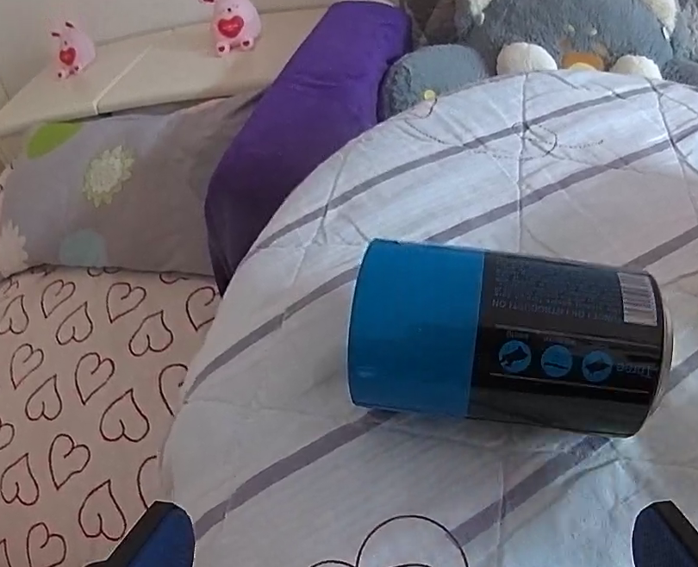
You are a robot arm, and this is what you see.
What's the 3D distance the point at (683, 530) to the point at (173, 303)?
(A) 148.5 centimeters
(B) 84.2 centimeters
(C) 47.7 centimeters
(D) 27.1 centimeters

B

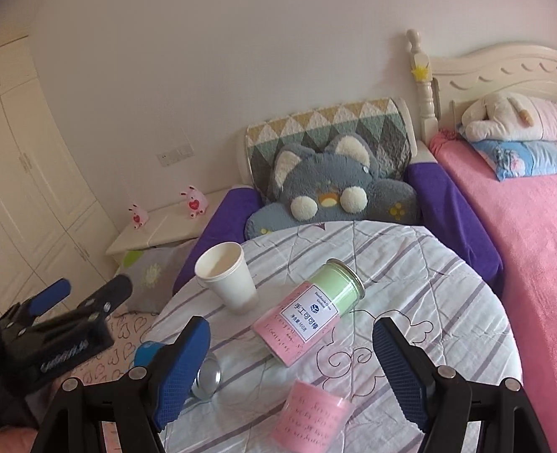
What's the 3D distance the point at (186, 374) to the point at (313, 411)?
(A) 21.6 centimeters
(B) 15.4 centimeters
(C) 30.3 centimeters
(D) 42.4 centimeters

B

